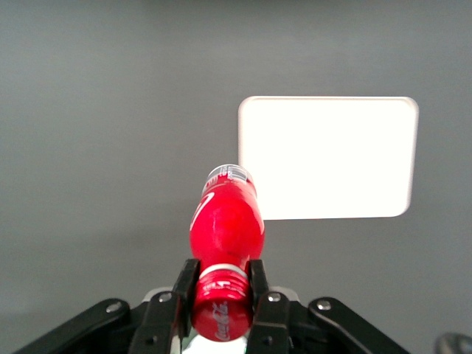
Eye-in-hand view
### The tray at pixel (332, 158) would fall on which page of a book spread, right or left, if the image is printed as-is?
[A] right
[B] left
A

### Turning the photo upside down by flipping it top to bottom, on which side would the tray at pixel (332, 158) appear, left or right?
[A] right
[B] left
A

